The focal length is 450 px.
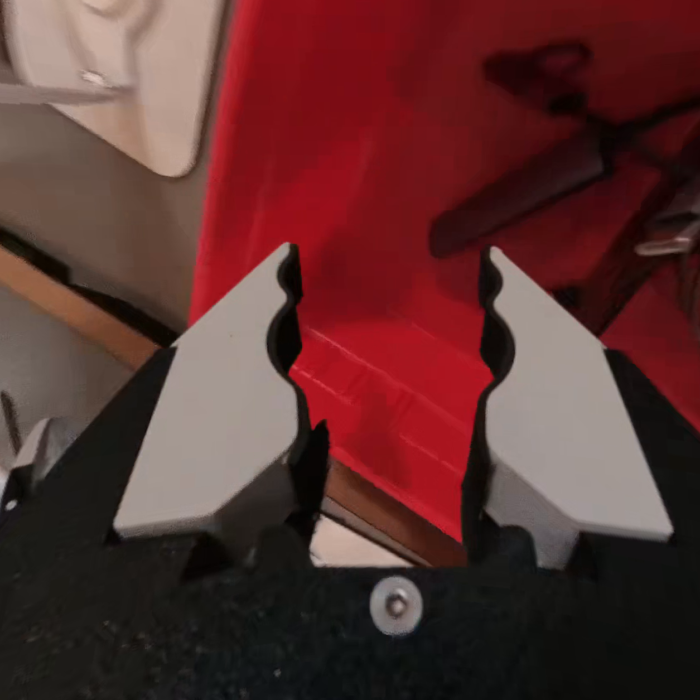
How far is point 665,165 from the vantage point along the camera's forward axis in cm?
15.0

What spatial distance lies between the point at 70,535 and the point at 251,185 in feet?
0.471

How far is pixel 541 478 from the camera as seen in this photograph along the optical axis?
0.222 feet

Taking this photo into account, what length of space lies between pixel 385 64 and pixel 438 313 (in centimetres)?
13.4

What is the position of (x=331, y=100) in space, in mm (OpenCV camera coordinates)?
(-7, -107, 181)

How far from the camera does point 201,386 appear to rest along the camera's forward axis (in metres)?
0.087

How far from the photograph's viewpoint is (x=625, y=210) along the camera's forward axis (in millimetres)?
186

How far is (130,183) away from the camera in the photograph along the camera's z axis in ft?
1.107

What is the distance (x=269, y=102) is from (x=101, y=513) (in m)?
0.142

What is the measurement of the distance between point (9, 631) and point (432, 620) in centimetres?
4.8

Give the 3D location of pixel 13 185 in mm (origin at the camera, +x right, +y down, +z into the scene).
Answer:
(-290, -147, 406)

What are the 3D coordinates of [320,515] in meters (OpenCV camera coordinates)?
(-0.017, 0.109, 0.326)

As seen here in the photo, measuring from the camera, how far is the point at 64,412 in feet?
1.495

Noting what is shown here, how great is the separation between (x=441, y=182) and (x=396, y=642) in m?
0.211

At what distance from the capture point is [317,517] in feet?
1.052

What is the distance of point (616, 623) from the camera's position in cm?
5.0

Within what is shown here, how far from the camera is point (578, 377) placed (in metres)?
0.083
